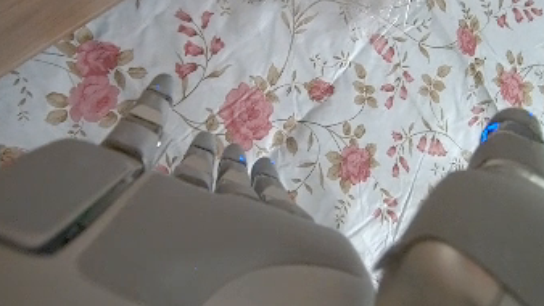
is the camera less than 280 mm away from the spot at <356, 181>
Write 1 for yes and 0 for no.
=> 0
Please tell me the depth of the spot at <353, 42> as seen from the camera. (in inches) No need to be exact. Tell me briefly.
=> The depth of the spot at <353, 42> is 22 in.
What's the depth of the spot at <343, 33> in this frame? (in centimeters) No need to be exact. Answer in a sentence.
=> Seen from the camera, the spot at <343, 33> lies at a depth of 55 cm.
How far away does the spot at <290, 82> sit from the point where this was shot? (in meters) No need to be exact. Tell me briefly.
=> The depth of the spot at <290, 82> is 0.53 m.
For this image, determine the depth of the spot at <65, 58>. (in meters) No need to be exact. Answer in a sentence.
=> The spot at <65, 58> appears at a camera distance of 0.45 m.
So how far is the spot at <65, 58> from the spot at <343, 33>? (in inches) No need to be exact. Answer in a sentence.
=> From the spot at <65, 58> to the spot at <343, 33> it is 15 in.
